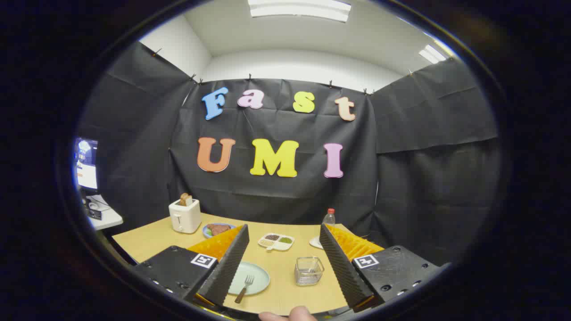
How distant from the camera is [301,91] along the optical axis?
1222 millimetres

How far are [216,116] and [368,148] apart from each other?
1.380m

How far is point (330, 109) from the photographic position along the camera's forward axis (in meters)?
1.206

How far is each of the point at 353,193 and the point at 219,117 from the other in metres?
1.366

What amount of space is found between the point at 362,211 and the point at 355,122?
0.903 m

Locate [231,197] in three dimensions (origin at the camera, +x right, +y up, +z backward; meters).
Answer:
(-0.434, -0.297, -0.995)

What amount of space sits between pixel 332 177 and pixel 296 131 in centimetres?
51.0

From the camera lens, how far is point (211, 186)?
3.259 feet

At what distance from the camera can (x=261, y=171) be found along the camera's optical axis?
1.057 metres

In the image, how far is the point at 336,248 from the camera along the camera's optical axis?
0.271 ft

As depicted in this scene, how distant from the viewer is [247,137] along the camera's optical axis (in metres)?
1.093

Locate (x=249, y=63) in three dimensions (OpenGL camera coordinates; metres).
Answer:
(-0.519, 1.492, -1.368)

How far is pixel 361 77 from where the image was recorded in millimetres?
1396

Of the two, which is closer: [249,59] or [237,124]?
[237,124]

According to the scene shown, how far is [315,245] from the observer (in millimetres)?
566

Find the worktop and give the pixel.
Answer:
[285, 290]

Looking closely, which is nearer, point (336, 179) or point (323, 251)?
point (323, 251)

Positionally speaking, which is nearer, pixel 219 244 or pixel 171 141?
pixel 219 244
